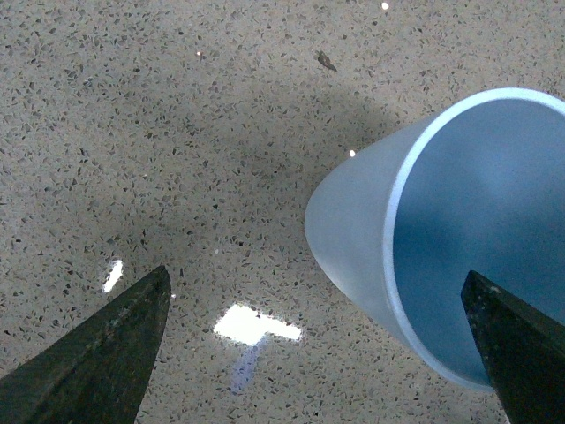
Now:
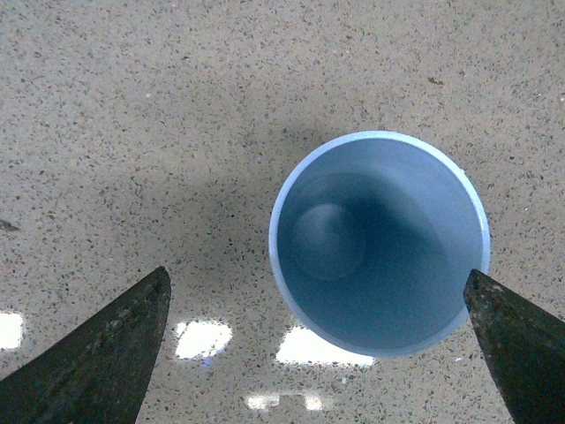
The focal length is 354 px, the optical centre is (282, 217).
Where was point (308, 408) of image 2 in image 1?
hidden
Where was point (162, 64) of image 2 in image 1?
out of view
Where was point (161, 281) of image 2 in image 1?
on the gripper
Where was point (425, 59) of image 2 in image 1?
out of view
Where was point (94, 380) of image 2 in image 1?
on the gripper
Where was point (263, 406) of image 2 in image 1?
hidden
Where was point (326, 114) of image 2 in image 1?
out of view
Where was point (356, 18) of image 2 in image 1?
out of view
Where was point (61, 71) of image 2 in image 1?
out of view
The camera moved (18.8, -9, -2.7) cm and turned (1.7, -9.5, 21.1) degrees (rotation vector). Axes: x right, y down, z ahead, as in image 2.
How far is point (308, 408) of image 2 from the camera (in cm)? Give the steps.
In image 1: hidden, so can't triangulate
Depth ≈ 21.2 cm
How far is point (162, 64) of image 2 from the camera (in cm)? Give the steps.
In image 1: out of view, so can't triangulate
Depth ≈ 22.8 cm
